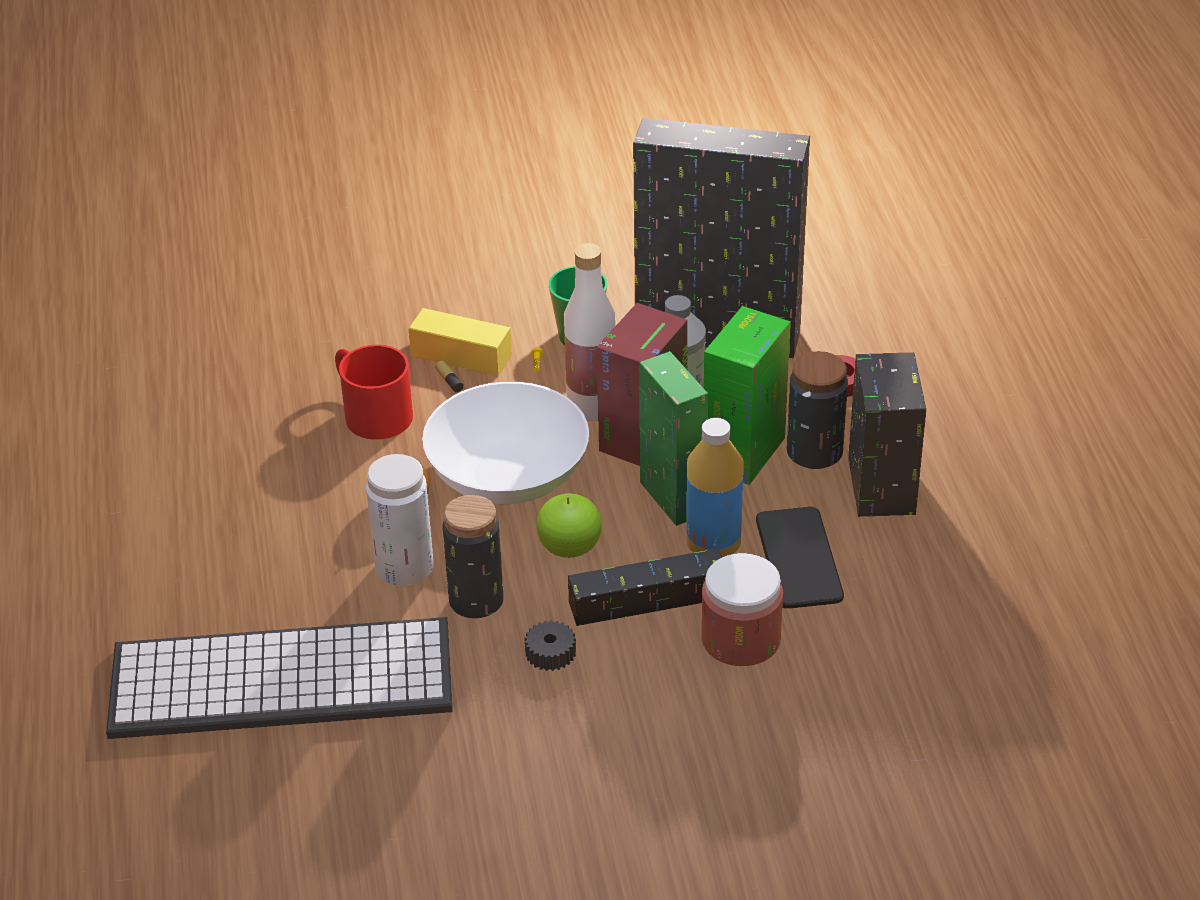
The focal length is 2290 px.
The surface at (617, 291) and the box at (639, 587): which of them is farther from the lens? the surface at (617, 291)
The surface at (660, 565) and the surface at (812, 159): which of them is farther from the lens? the surface at (812, 159)
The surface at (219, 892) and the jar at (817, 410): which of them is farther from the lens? the jar at (817, 410)
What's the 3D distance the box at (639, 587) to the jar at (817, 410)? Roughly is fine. 1 foot
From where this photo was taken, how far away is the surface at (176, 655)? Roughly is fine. 8 feet
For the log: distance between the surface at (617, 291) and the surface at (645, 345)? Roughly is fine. 1 foot
